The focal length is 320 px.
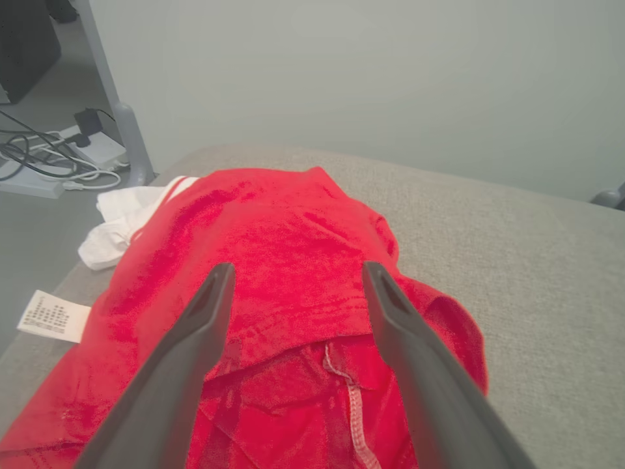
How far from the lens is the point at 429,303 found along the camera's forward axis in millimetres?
148

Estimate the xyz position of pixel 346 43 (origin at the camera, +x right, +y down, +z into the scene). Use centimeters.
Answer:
(5.2, -29.1, 48.1)

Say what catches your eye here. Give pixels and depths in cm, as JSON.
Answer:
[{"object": "label", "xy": [53, 315], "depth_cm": 17.4}, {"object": "garment", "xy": [277, 221], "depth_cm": 16.9}]

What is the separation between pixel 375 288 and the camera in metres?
0.09

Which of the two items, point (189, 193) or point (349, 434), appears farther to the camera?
point (189, 193)

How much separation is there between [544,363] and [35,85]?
1.70m

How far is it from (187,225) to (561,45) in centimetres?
55.5

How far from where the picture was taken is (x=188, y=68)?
544mm

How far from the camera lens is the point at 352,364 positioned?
14.8cm

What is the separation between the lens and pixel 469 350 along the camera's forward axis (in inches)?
5.63

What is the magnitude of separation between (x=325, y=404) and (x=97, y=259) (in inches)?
7.04

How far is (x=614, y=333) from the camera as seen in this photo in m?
0.21

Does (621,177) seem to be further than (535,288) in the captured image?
Yes

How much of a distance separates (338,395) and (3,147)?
3.972 ft

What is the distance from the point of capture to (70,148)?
90.7cm

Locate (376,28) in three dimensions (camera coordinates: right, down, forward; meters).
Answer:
(0.094, -0.301, 0.462)

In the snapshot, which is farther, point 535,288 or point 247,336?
point 535,288

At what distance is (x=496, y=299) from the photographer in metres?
0.22
